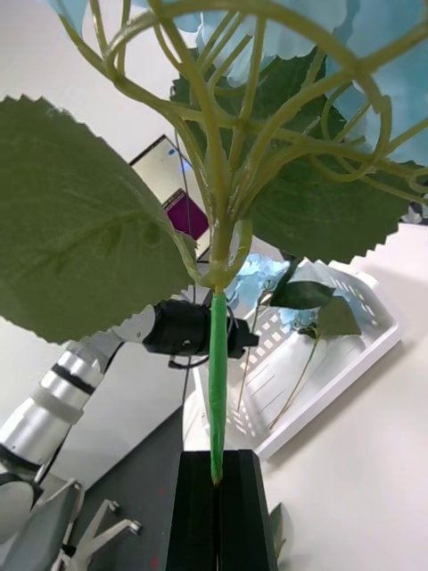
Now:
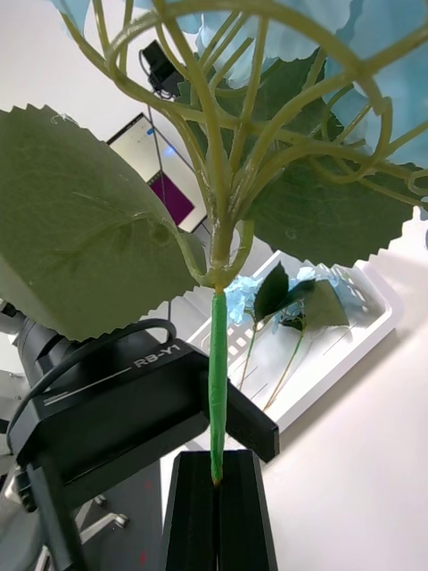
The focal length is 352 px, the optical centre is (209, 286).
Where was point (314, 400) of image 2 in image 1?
[328, 402]
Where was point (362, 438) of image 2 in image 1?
[370, 436]
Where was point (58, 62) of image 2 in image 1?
[88, 87]
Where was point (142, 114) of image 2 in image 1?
[164, 136]
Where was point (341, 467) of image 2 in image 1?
[351, 460]
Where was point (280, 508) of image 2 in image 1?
[297, 497]
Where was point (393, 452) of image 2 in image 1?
[397, 447]
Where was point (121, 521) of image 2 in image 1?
[135, 527]
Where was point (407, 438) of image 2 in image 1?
[410, 435]
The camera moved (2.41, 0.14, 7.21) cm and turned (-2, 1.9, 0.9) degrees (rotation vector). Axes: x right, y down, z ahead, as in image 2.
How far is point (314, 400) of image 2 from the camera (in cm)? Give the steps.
Match in image 1: (328, 402)
Lens distortion: small
Without the rotation = (328, 402) rotated by (2, -1.9, -0.9) degrees = (316, 386)
Shift in y = 386 − 400 = -14 px
Pixels from centre = 386 − 286 = 100 px
Depth = (focal length × move down − pixels from centre × move ahead) / shift = (352 × 0.14 − 100 × 7.21) / (-14) = (49.28 − 721) / (-14) = -671.72 / (-14) = 48.0 cm
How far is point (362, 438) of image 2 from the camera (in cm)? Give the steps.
Match in image 1: (370, 436)
Lens distortion: small
Without the rotation = (370, 436) rotated by (2, -1.9, -0.9) degrees = (356, 417)
Shift in y = 417 − 438 = -21 px
Pixels from centre = 417 − 286 = 131 px
Depth = (focal length × move down − pixels from centre × move ahead) / shift = (352 × 0.14 − 131 × 7.21) / (-21) = (49.28 − 944.51) / (-21) = -895.23 / (-21) = 42.6 cm
